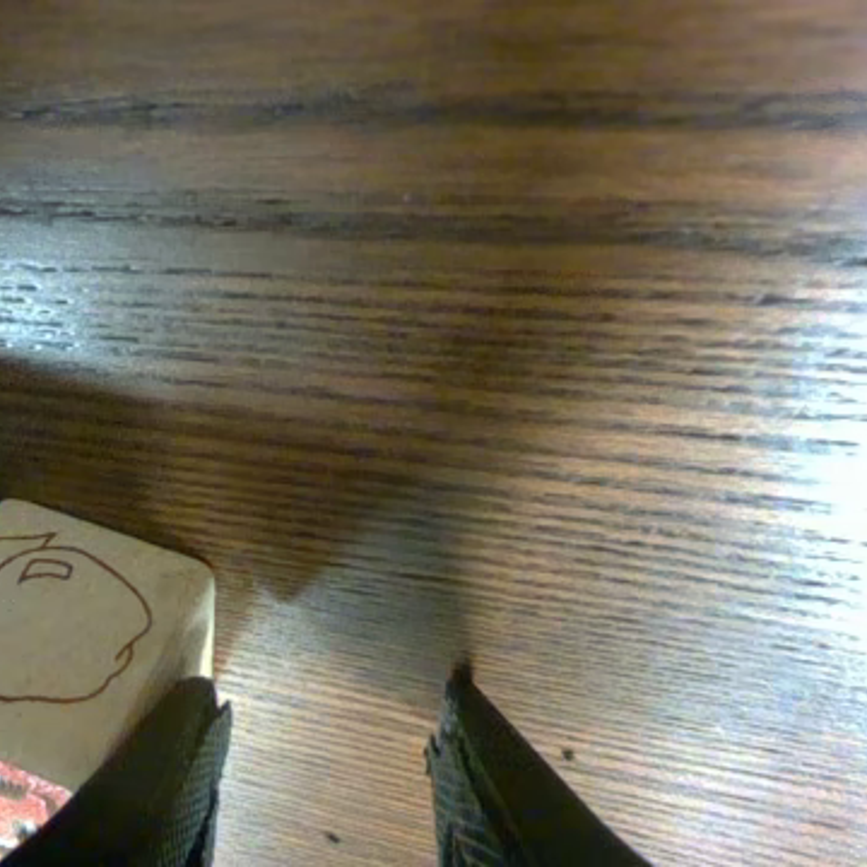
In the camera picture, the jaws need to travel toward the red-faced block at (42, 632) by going up.
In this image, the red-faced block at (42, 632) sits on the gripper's left.
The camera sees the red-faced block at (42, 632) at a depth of 87 mm.
